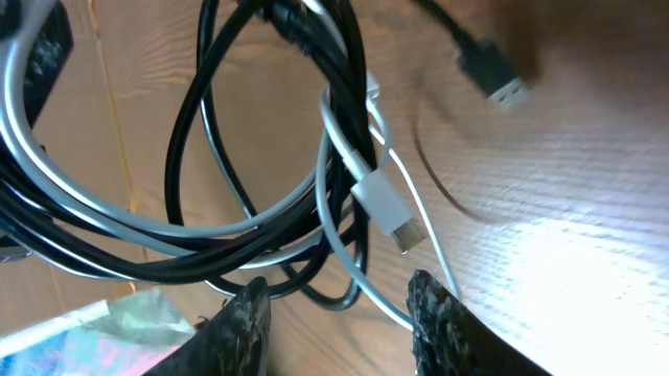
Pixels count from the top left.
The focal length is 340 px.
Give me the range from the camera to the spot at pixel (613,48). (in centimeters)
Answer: 12.5 centimeters
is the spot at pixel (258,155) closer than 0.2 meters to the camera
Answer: no
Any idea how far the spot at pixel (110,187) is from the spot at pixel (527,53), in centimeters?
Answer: 87.1 centimeters
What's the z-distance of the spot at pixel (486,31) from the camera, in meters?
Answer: 0.155 meters
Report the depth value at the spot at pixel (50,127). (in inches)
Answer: 27.2 inches
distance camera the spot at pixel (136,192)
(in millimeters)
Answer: 763 millimeters
